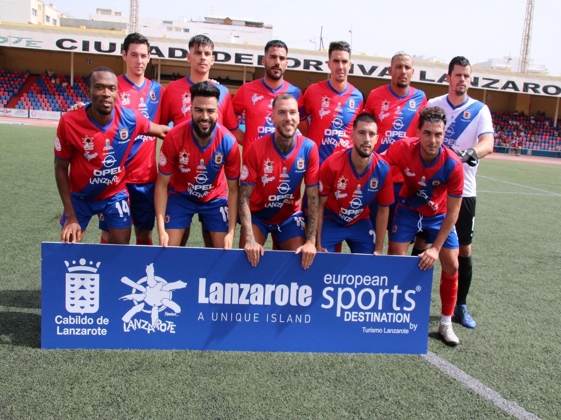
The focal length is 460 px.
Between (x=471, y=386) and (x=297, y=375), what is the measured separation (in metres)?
1.18

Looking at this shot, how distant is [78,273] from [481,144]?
139 inches

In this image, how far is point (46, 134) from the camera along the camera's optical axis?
19141 millimetres

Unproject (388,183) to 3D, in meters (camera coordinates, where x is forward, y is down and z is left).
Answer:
(3.87, -0.22, -0.91)

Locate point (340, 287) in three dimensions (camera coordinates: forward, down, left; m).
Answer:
(3.49, 0.59, -0.46)

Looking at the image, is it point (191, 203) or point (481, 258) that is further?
point (481, 258)

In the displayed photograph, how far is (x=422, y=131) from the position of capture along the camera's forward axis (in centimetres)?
370

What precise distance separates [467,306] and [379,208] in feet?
5.13

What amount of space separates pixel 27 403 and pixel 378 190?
2908mm

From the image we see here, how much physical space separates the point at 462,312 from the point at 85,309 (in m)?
3.26

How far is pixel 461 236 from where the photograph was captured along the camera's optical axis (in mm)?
4211

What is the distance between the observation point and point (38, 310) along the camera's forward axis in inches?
153

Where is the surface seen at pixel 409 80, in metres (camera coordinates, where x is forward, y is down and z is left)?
(4.44, -1.26, -1.25)

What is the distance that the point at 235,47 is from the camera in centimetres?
3244

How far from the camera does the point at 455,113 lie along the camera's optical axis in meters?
4.25

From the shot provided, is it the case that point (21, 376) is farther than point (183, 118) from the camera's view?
No

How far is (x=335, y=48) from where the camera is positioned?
449cm

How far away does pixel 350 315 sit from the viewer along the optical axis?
3514 millimetres

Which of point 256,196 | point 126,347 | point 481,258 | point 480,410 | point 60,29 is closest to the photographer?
point 480,410

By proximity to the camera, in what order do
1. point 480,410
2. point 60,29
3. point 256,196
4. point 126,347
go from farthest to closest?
1. point 60,29
2. point 256,196
3. point 126,347
4. point 480,410

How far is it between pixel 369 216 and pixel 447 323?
3.72 ft

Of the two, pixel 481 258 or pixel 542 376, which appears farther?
pixel 481 258

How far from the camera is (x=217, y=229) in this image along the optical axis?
4031 millimetres
